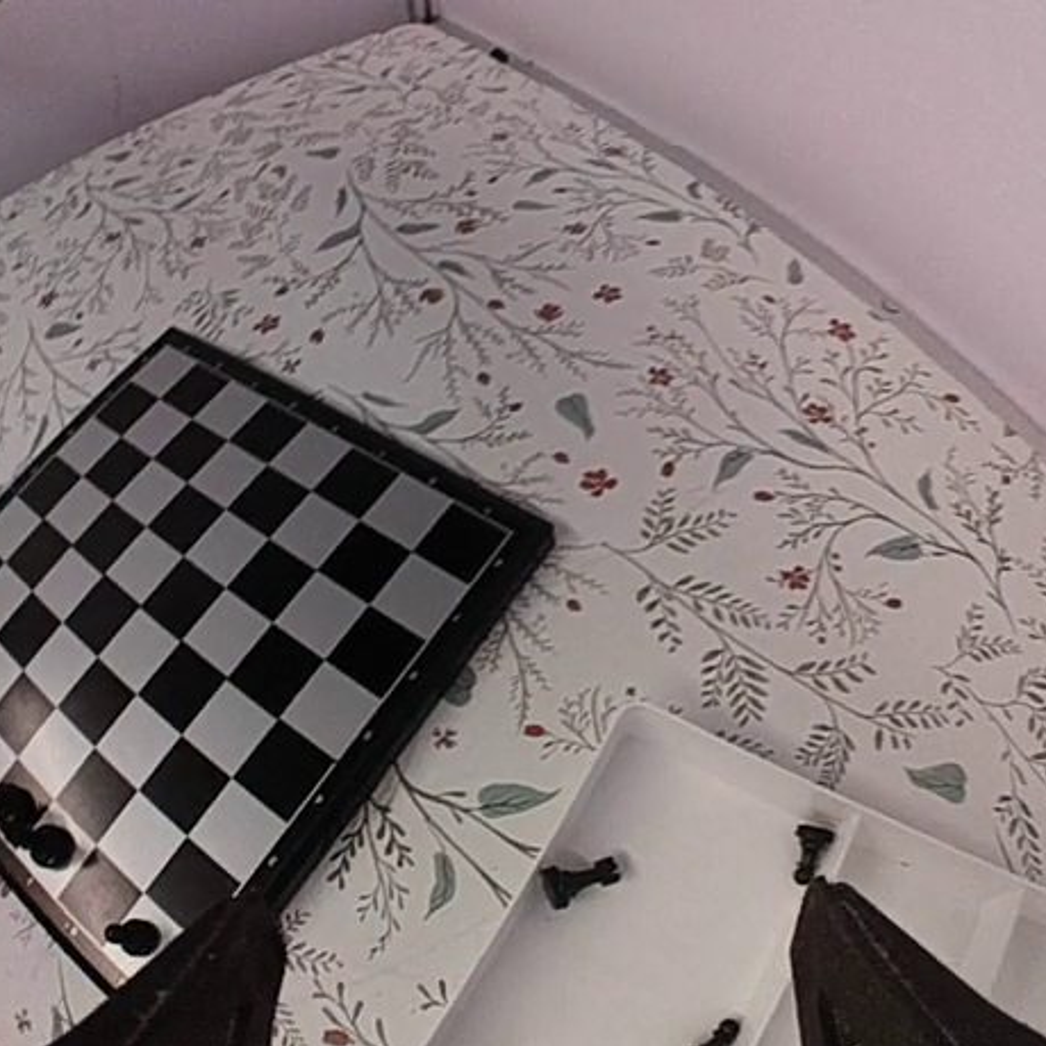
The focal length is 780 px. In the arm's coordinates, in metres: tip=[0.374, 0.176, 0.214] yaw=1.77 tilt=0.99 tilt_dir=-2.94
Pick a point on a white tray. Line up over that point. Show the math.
White tray: pixel (592, 994)
Where the gripper would land: (541, 958)
Offset right in the image ≈ 0.019 m
Offset up in the image ≈ -0.015 m
Image right, in the arm's axes = (cos(yaw), sin(yaw)) = (cos(1.77), sin(1.77)) = (-0.198, 0.980)
Image up, in the arm's axes = (-sin(yaw), cos(yaw)) = (-0.980, -0.198)
Move = offset right * image right + offset up * image up = 0.019 * (-0.198, 0.980) + (-0.015) * (-0.980, -0.198) = (0.011, 0.022) m
Goal = tip + move = (0.374, 0.176) + (0.011, 0.022) = (0.385, 0.198) m
Distance to move = sqrt(0.011^2 + 0.022^2) = 0.025 m
Lined up to begin with (within 0.02 m)? 0.025 >= 0.02, so no
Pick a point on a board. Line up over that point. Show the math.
Board: pixel (217, 603)
Where the gripper would land: (541, 958)
Offset right in the image ≈ -0.143 m
Offset up in the image ≈ 0.150 m
Image right, in the arm's axes = (cos(yaw), sin(yaw)) = (cos(1.77), sin(1.77)) = (-0.198, 0.980)
Image up, in the arm's axes = (-sin(yaw), cos(yaw)) = (-0.980, -0.198)
Move = offset right * image right + offset up * image up = -0.143 * (-0.198, 0.980) + 0.150 * (-0.980, -0.198) = (-0.119, -0.170) m
Goal = tip + move = (0.374, 0.176) + (-0.119, -0.170) = (0.255, 0.006) m
Distance to move = sqrt((-0.119)^2 + (-0.170)^2) = 0.208 m
Lined up to begin with (within 0.02 m)? 0.208 >= 0.02, so no
